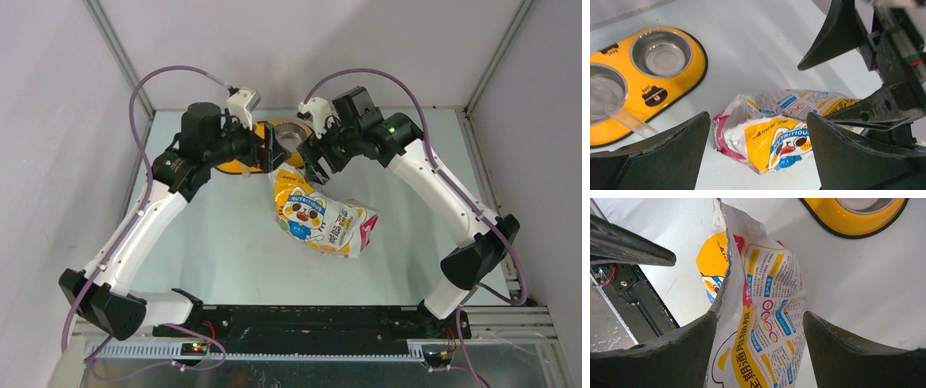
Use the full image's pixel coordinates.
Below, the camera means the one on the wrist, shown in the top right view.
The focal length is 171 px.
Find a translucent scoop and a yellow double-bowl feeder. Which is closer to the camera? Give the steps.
Translucent scoop: pixel (625, 118), depth ≈ 34.1 cm
Yellow double-bowl feeder: pixel (694, 73), depth ≈ 44.4 cm
Comparison: 34.1 < 44.4
Answer: translucent scoop
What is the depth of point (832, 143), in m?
0.097
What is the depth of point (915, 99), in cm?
10.3
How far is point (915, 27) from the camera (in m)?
0.112
